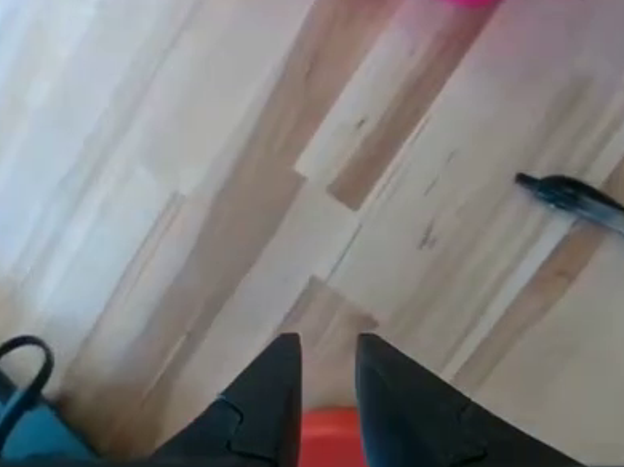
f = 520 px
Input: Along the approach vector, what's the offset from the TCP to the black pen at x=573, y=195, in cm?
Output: 13.7
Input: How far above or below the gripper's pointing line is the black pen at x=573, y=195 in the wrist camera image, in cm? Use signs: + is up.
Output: +0.7
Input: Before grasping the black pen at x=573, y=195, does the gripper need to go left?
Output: No
